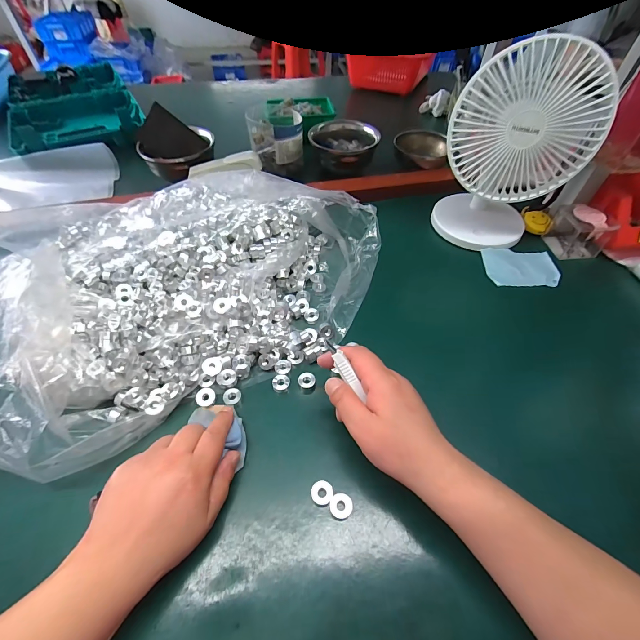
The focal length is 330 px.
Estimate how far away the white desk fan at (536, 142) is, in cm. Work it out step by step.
Edge pixels: (598, 44), (432, 228)
Actual span ≈ 31.6 cm
Span in the image = √((598 - 432)² + (228 - 44)²) = 248 px
Depth = focal length × actual span / span in the image = 330 × 31.6 / 248 = 42.0 cm
